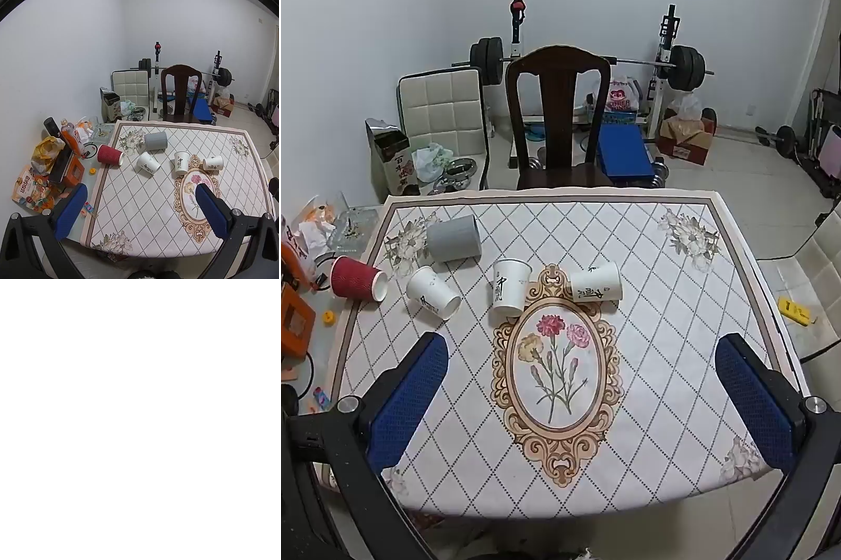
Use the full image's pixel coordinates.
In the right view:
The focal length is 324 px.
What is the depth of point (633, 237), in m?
0.709
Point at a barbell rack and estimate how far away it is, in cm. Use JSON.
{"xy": [664, 55], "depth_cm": 184.1}
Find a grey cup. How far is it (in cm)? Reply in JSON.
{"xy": [453, 237], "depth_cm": 58.9}
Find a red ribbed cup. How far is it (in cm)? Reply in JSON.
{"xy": [358, 279], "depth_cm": 50.9}
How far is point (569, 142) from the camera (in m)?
1.332
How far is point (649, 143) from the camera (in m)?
2.290
